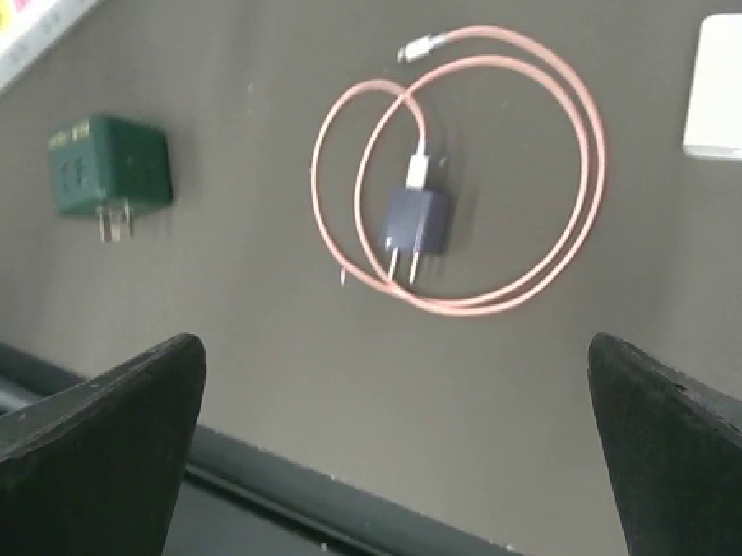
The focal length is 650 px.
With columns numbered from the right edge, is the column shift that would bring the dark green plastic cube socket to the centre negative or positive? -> negative
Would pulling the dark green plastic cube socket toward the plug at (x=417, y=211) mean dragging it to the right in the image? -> yes
